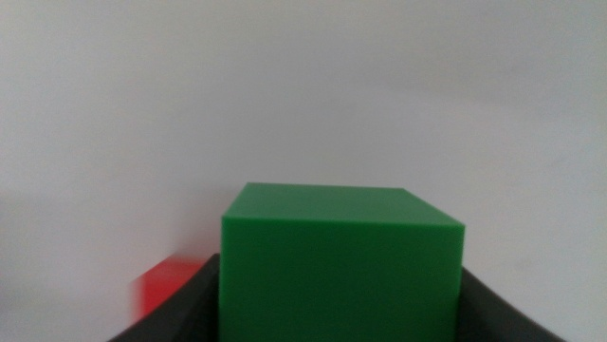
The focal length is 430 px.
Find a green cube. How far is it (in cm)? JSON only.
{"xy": [340, 274], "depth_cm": 9.4}
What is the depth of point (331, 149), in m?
0.255
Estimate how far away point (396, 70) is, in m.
0.254
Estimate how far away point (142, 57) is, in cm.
25.2
